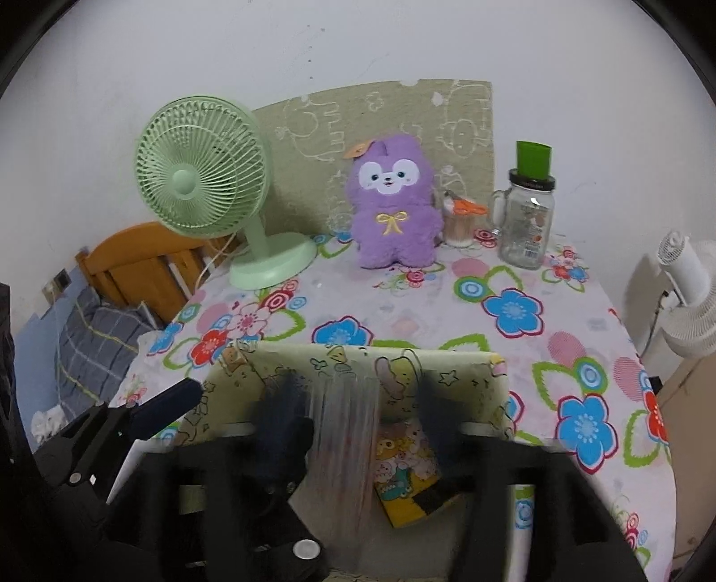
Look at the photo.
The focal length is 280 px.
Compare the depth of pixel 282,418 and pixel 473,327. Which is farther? pixel 473,327
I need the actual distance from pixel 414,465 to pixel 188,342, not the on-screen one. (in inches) 14.1
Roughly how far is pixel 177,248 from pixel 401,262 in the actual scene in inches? 23.0
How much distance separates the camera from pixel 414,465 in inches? 6.5
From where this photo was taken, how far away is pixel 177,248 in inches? 24.0
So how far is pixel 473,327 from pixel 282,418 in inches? 10.5
